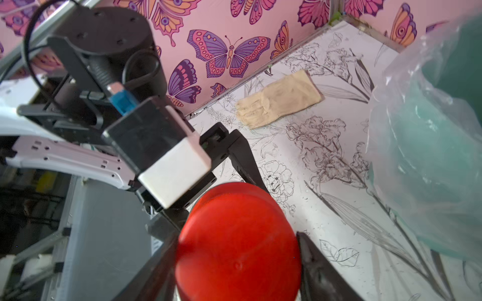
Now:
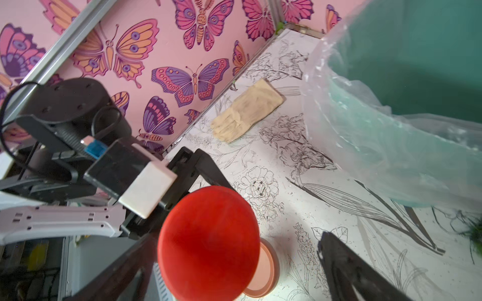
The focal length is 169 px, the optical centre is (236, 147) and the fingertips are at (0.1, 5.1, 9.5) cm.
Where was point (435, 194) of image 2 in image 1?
out of view
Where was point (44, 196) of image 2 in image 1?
[66, 134]
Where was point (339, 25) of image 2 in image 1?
[449, 26]
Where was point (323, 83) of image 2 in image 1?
[410, 92]
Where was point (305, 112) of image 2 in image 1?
[372, 121]
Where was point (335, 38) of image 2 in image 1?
[441, 39]
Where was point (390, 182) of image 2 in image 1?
[444, 225]
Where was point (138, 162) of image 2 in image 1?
[170, 135]
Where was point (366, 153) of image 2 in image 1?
[436, 188]
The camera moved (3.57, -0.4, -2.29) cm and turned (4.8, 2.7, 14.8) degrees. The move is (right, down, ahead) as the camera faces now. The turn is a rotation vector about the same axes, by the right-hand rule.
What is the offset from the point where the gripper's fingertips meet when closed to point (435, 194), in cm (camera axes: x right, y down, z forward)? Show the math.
Same point in image 1: out of view, so can't triangulate
Depth ≈ 16.9 cm
Right of the camera ≈ 19.9 cm
Down from the camera ≈ 4.4 cm
Offset = (right, down, depth) - fingertips = (19.9, 4.4, 16.9) - (0.1, 5.1, 9.5) = (19.8, -0.7, 7.4) cm
If I closed now, would that point be between the fingertips? no
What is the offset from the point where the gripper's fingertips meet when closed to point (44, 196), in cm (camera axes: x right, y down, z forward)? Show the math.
Same point in image 1: (66, 134)
Lens distortion: small
Without the rotation = (66, 134) rotated by (-4.8, -2.7, -14.8) degrees = (52, 195)
Parallax in x = 52 - 44 = 8 px, too small to triangulate
Depth ≈ 19.4 cm
Right of the camera ≈ -22.0 cm
Down from the camera ≈ 5.3 cm
Offset = (right, down, depth) - fingertips = (-22.0, 5.3, 19.4) - (0.1, 5.1, 9.5) = (-22.1, 0.2, 9.9) cm
If I closed now, would that point be between the fingertips? no
